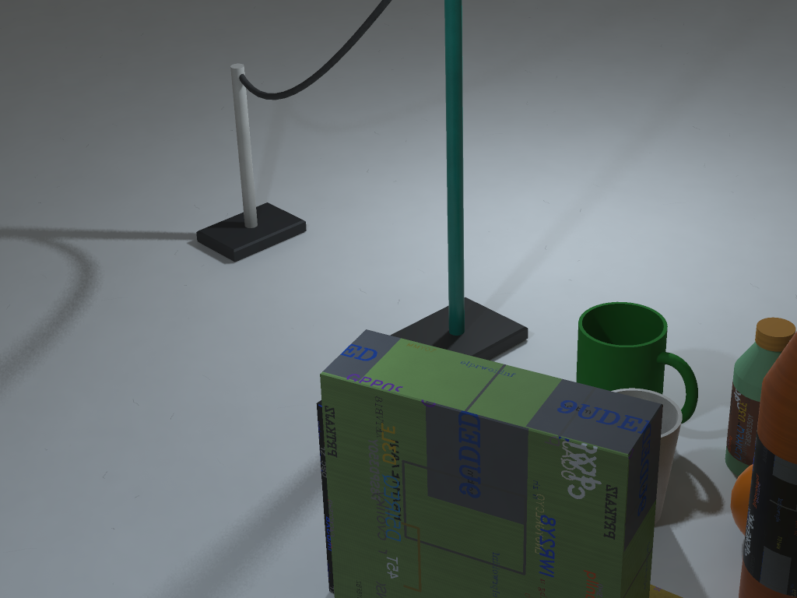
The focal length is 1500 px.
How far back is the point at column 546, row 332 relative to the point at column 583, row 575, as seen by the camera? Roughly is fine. about 2 ft
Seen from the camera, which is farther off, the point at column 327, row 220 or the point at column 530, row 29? the point at column 530, row 29
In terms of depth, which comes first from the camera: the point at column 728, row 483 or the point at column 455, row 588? the point at column 455, row 588
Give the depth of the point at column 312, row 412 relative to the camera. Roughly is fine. about 4 ft
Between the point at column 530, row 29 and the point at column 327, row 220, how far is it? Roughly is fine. about 2 ft
